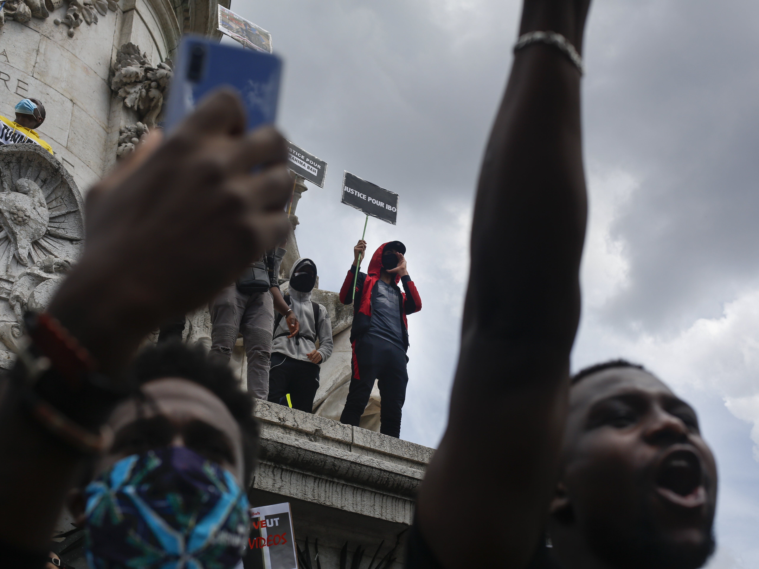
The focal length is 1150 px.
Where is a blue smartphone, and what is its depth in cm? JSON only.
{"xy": [223, 72], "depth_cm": 90.4}
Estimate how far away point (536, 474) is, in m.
0.930
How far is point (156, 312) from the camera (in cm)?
84.5
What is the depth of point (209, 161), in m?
0.845
